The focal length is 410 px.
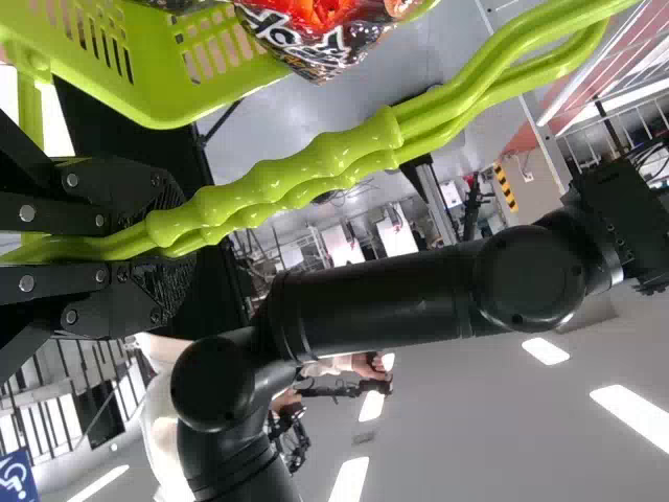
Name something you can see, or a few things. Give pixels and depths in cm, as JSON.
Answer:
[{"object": "green plastic basket handles", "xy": [303, 173], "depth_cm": 16.1}]

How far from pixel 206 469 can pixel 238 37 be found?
1.251 ft

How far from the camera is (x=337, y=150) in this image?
0.526 feet

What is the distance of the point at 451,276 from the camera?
30.7 cm

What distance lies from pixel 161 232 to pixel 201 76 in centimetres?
25.5

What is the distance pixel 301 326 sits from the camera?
0.326 metres

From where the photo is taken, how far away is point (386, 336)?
1.049 ft

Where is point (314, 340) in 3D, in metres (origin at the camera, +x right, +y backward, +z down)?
(-0.016, -0.327, 0.074)

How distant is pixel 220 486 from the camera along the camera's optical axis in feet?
1.129

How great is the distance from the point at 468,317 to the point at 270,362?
0.162 metres

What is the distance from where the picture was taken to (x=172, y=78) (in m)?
0.365

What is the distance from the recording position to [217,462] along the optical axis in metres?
0.342

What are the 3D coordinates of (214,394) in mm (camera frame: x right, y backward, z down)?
(-92, -318, 115)

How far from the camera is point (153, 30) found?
355 millimetres

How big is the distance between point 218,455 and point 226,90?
319mm
